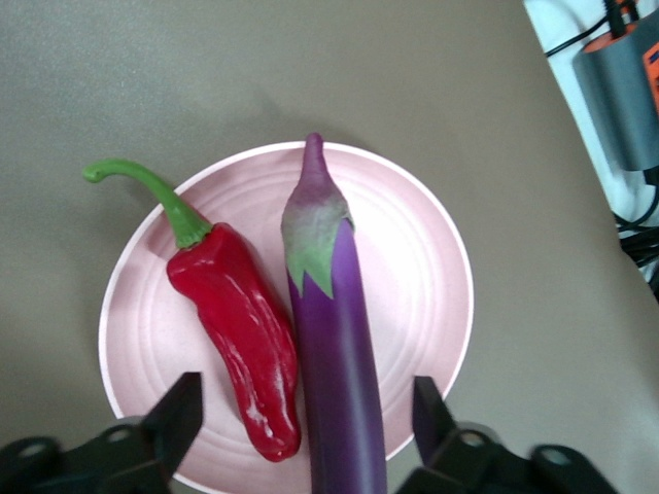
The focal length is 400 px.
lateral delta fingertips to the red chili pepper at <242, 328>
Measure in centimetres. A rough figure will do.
Approximately 3 centimetres left.
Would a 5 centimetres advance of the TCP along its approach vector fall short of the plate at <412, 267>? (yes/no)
Yes.
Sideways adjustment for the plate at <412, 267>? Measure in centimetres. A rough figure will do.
I'd say 6 centimetres right.
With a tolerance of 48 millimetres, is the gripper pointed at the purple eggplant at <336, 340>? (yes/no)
Yes.
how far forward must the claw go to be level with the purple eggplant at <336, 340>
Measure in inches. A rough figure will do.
1 inch or so.
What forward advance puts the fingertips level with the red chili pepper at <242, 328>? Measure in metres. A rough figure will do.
0.02 metres along the approach axis.
